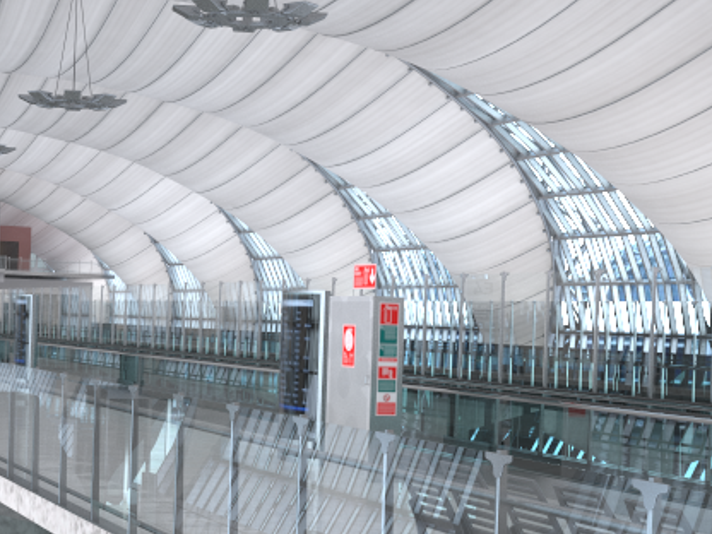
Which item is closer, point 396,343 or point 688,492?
point 688,492

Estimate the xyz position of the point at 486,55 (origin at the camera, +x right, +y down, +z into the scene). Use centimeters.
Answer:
(428, -695, 5079)

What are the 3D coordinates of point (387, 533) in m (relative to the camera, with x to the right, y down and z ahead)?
(0.14, 1.18, 6.70)

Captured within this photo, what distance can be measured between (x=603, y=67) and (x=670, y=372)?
36.0m

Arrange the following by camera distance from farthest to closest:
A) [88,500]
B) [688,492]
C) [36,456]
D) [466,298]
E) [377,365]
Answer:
[466,298]
[377,365]
[36,456]
[88,500]
[688,492]

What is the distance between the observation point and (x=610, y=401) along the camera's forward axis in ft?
51.0

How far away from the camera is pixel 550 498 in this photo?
5.54 m

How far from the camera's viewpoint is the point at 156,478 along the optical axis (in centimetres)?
971

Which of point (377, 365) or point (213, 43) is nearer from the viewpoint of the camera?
point (377, 365)

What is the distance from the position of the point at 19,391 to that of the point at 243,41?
49693 mm

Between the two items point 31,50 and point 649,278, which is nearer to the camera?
point 649,278

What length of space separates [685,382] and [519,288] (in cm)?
324

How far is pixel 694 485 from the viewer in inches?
484

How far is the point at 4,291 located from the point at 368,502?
124 feet

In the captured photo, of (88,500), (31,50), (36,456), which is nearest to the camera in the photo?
(88,500)

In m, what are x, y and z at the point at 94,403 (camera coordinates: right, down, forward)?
(-1.93, 1.01, 11.12)

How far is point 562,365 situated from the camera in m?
16.9

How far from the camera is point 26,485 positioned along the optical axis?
13.0m

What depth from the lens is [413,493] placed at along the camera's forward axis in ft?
21.3

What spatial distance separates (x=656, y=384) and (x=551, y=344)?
76.7 inches

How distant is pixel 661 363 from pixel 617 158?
131 feet

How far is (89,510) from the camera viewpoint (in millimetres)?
11134

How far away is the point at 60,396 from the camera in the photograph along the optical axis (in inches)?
475
